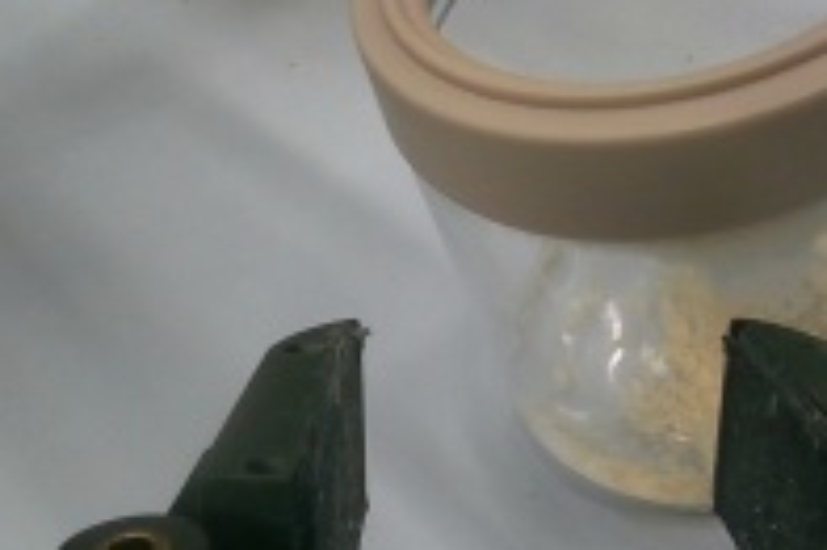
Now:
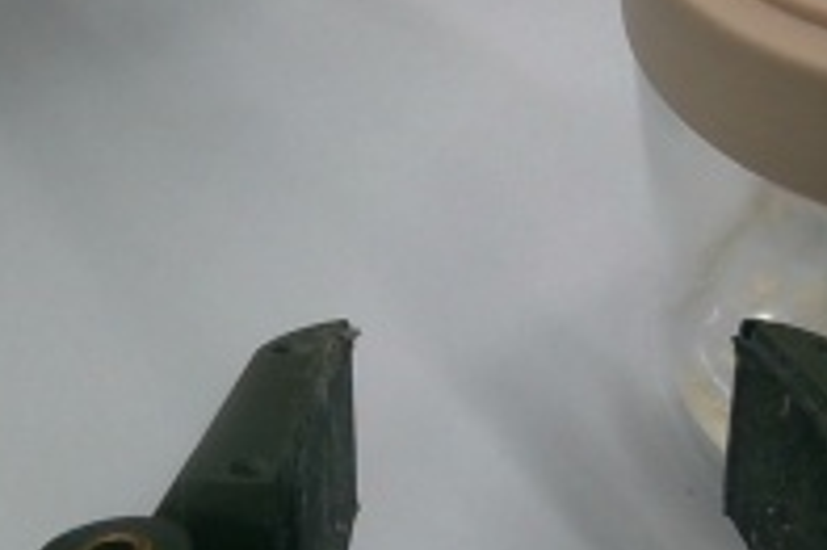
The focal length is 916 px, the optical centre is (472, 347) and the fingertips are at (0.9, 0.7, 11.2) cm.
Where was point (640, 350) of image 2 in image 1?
[486, 382]
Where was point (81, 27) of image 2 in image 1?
out of view
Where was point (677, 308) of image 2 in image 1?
[508, 350]
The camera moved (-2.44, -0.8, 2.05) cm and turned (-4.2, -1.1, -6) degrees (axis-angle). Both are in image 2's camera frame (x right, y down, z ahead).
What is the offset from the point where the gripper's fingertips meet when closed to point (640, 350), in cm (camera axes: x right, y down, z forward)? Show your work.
Same point in image 1: (486, 382)
Lens distortion: small
Corrected for the turn = (486, 382) rotated by (4.2, 1.1, 6) degrees = (503, 317)
Shift in x = 503 - 640 = -137 px
Pixels from centre = 503 - 472 = 31 px
Depth = (focal length * move right - pixels from centre * move ahead) / shift = (916 * (-2.44) - 31 * 2.05) / (-137) = (-2235.04 - 63.55) / (-137) = -2298.59 / (-137) = 16.8 cm
Right of the camera = (x - centre x) * depth / focal length = (640 - 472) * 16.8 / 916 = 3.1 cm
Down from the camera = (y - centre y) * depth / focal length = (350 - 347) * 16.8 / 916 = 0.1 cm
From the fingertips = (right, down, depth) - fingertips = (3.1, 0.1, 16.8) - (0.9, 0.7, 11.2) = (2.2, -0.6, 5.6) cm
If I closed now, would that point be between the fingertips? no
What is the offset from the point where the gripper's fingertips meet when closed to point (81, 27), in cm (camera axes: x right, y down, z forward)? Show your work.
Same point in image 1: out of view, so can't triangulate
Depth by eye: about 27.6 cm
Right of the camera = (x - centre x) * depth / focal length = (81 - 472) * 27.6 / 916 = -11.8 cm
Down from the camera = (y - centre y) * depth / focal length = (27 - 347) * 27.6 / 916 = -9.6 cm
From the fingertips = (right, down, depth) - fingertips = (-11.8, -9.6, 27.6) - (0.9, 0.7, 11.2) = (-12.7, -10.3, 16.4) cm
If I closed now, would that point be between the fingertips? no
